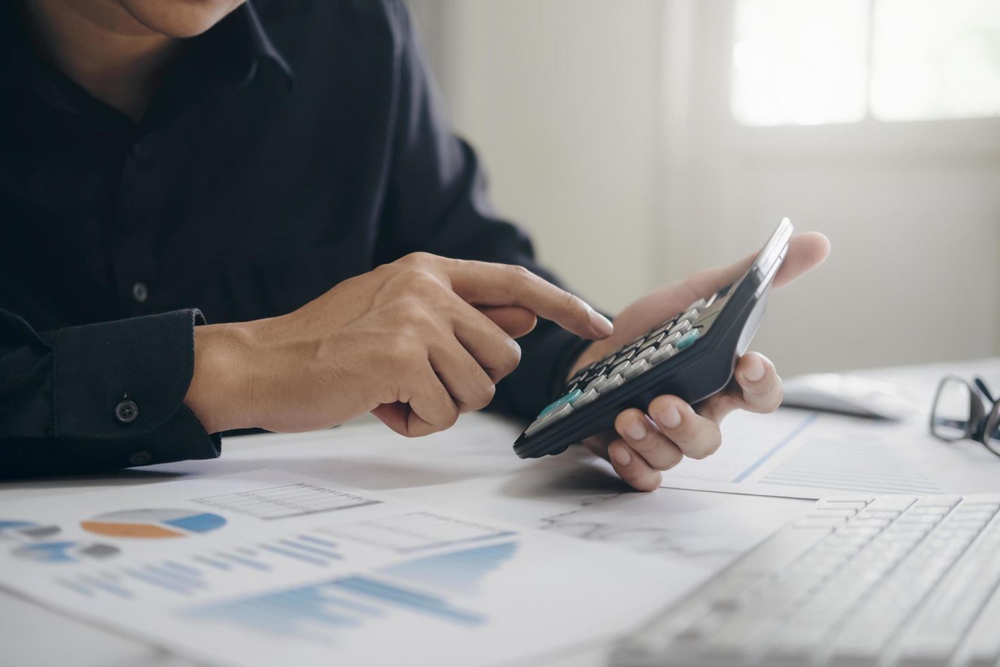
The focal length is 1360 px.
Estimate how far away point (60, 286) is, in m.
0.796
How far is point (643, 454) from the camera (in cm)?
56.5
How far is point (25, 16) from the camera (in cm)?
77.2
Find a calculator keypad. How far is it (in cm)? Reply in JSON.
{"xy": [626, 364], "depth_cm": 57.3}
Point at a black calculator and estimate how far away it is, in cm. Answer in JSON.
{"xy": [662, 360], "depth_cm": 53.9}
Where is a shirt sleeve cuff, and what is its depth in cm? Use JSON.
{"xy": [130, 389], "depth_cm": 58.9}
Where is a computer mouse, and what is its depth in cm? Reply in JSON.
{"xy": [848, 396], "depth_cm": 80.4}
